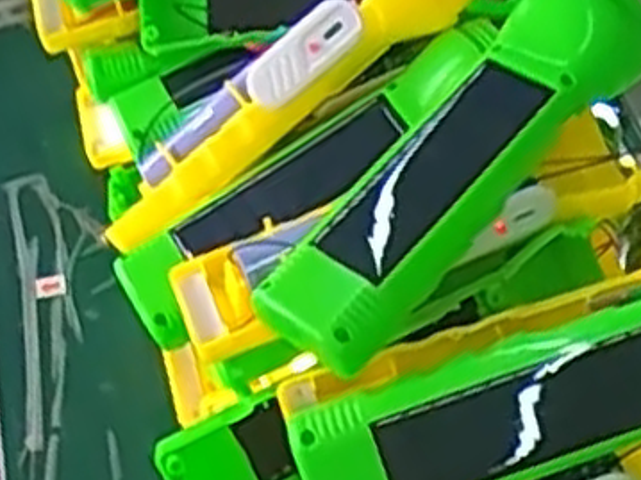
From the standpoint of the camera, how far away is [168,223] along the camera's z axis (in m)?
0.43

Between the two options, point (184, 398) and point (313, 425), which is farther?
point (184, 398)

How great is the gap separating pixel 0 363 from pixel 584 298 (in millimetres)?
250

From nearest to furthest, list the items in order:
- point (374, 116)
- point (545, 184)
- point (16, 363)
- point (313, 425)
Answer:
point (313, 425), point (545, 184), point (374, 116), point (16, 363)

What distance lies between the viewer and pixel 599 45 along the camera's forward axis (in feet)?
1.28

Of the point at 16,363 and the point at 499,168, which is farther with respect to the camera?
the point at 16,363

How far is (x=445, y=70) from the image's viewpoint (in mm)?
431

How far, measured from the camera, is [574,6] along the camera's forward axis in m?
0.40

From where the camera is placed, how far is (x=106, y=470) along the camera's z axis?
17.94 inches

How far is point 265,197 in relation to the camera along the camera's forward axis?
1.445ft

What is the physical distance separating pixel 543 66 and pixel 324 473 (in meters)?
0.15

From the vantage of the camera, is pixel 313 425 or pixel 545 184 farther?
pixel 545 184

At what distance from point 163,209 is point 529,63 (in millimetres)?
141

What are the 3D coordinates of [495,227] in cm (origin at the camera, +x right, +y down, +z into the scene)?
(5.7, -0.4, 38.2)

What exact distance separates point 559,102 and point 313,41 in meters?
0.09

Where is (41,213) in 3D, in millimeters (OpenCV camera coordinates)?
(-123, -12, 528)

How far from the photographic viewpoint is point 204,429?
384mm

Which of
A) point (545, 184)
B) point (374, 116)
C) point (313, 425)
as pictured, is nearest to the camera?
point (313, 425)

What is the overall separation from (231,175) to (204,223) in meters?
0.02

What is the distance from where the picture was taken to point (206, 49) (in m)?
0.48

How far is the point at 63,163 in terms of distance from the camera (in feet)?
1.75

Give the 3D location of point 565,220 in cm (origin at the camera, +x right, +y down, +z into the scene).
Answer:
(8.1, -0.7, 38.9)
